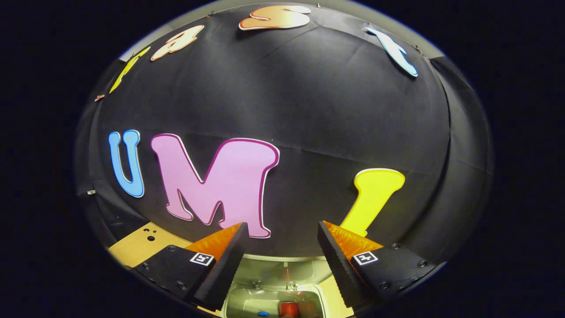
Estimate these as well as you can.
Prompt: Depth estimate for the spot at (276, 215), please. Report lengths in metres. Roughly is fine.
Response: 0.33

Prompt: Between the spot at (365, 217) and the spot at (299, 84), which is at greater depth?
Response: spot at (365, 217)

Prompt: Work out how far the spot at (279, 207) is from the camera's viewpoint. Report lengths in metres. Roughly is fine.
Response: 0.32

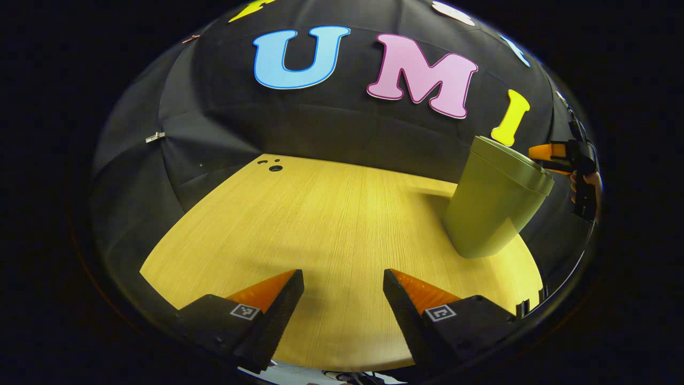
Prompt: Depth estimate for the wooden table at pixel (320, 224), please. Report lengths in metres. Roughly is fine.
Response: 0.39

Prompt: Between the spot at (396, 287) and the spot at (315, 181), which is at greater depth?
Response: spot at (315, 181)

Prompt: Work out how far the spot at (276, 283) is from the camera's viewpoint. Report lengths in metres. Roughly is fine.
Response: 0.12

